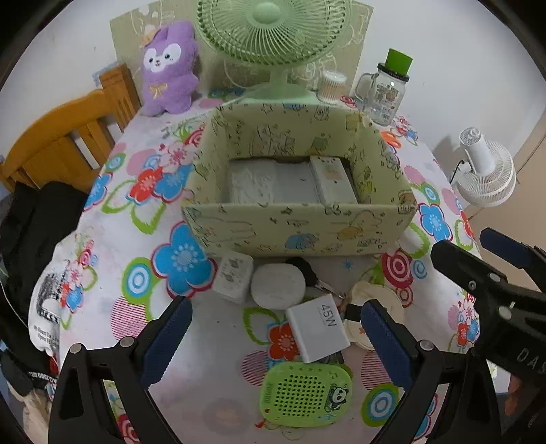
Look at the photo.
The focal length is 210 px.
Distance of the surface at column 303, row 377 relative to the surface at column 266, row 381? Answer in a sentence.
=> I'd say 0.036 m.
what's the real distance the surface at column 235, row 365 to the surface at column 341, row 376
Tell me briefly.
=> Somewhere around 0.105 m.
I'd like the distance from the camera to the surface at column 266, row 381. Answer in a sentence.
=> That's 0.165 m.
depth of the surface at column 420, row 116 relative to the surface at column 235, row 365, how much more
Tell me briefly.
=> Just about 0.304 m.
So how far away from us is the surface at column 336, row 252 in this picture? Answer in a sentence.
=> The depth is 0.214 m.
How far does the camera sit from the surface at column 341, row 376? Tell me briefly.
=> About 0.168 m.
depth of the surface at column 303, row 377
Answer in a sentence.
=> That's 0.167 m.
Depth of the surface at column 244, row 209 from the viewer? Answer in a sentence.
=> That's 0.140 m.
